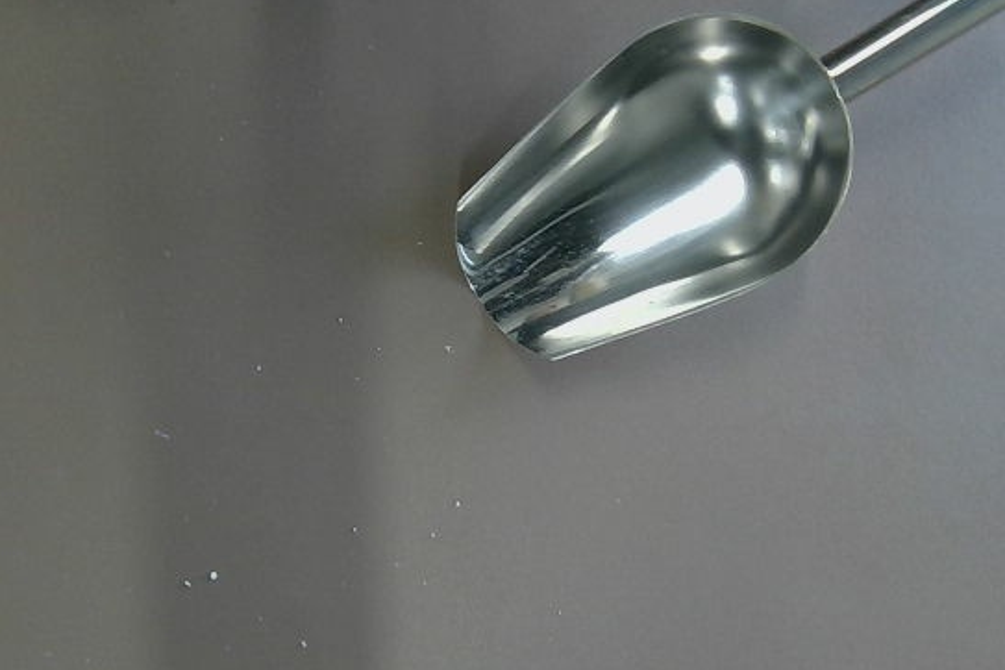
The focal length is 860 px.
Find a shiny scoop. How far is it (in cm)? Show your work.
Position in the image: (663, 200)
Endpoints: (699, 17), (844, 192)
Size in the image = sqrt((844 - 699)^2 + (192 - 17)^2) = 227 px
Actual size ≈ 8.1 cm
Depth = focal length * actual size / size in the image = 860 * 8.1 / 227 = 30.7 cm
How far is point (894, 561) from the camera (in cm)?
35.4
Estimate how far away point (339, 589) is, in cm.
34.7
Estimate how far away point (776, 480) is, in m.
0.35
